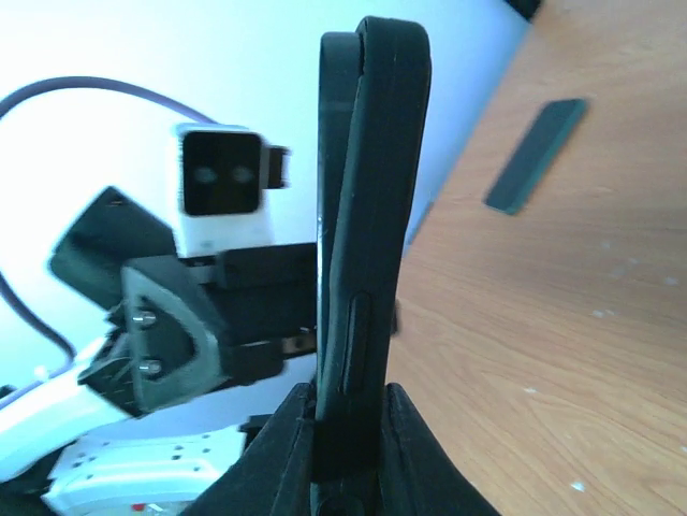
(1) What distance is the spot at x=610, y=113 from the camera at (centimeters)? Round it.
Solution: 43cm.
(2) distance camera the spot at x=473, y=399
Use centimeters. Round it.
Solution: 40cm.
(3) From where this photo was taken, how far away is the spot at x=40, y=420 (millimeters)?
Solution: 348mm.
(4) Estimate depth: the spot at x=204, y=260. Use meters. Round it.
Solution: 0.22m.
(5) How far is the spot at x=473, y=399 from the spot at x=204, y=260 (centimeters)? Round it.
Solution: 30cm.
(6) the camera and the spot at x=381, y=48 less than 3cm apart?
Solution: No.
